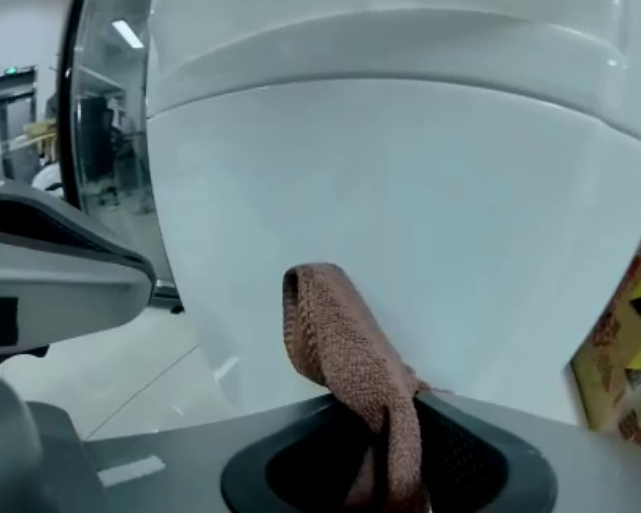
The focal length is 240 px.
- whether the surface at x=383, y=316 is farther from the viewer than the surface at x=418, y=491
- Yes
- Depth-wise, the surface at x=305, y=197 or the brown cloth @ x=345, y=335: which comes first?
- The brown cloth @ x=345, y=335
- What distance is the surface at x=351, y=84 from the camera at?
- 7.3 cm
